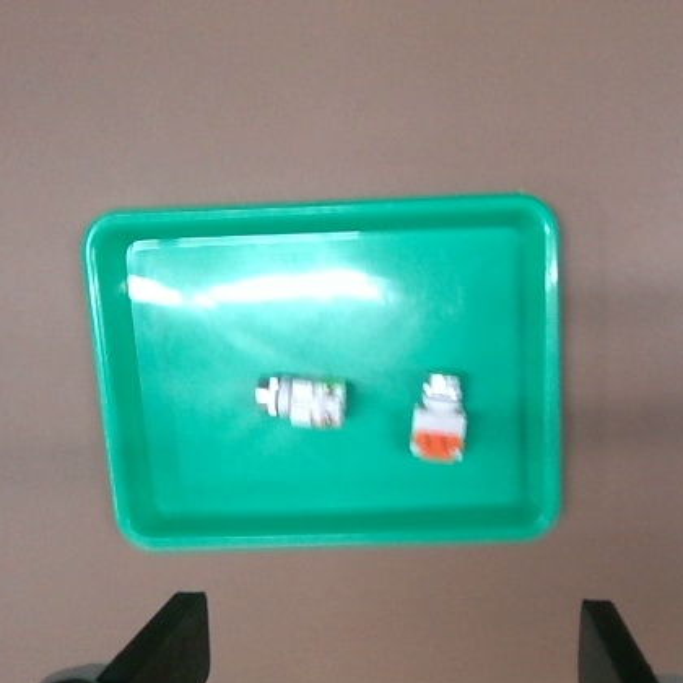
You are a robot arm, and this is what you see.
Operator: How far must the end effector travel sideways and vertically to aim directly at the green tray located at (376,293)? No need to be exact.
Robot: Left by 0.03m, then up by 0.11m.
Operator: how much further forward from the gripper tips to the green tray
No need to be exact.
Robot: 0.32m.
